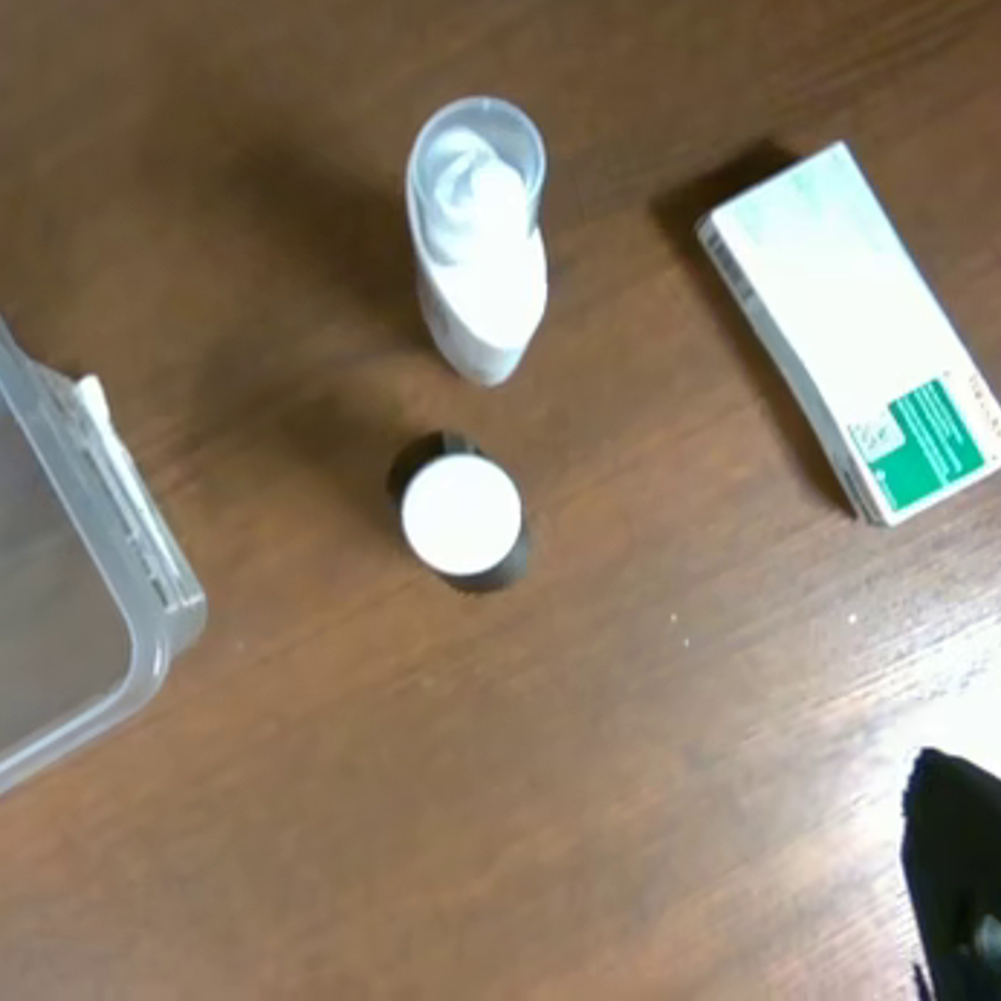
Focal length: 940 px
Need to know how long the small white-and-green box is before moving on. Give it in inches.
4.8 inches
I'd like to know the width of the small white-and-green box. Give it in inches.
2.1 inches
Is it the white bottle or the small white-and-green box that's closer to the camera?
the white bottle
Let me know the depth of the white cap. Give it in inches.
9.2 inches
